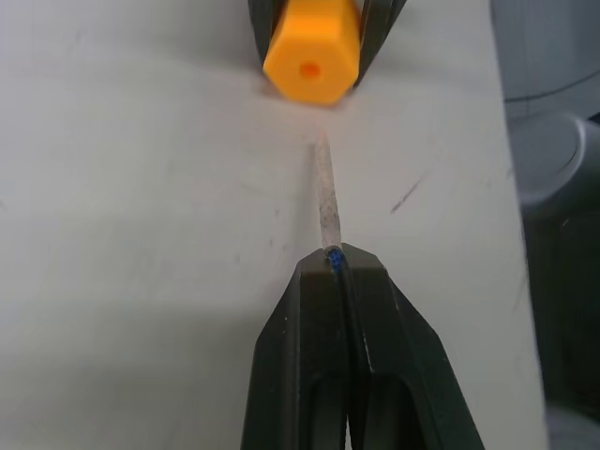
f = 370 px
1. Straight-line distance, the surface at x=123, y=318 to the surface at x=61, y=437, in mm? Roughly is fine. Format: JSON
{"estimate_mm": 33}
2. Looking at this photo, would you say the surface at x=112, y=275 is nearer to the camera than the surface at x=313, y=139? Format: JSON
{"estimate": true}
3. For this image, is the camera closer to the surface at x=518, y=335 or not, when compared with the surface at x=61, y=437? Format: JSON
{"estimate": false}
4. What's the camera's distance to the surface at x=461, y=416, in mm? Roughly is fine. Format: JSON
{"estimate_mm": 55}
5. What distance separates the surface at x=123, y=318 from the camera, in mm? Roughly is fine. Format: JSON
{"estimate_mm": 106}
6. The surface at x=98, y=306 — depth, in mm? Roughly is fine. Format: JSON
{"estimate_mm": 107}
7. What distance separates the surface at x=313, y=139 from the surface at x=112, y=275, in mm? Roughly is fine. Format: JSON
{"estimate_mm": 81}
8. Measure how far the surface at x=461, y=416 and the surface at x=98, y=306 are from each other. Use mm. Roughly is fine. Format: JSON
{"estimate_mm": 98}
